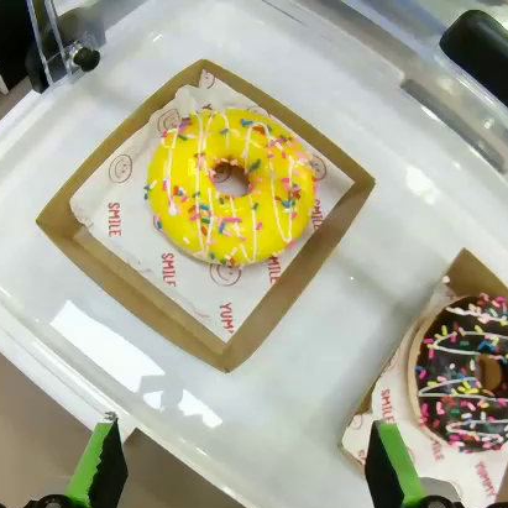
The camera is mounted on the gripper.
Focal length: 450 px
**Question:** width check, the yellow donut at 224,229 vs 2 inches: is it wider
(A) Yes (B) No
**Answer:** A

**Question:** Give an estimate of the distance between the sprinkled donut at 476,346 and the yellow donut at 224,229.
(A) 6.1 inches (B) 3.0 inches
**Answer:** A

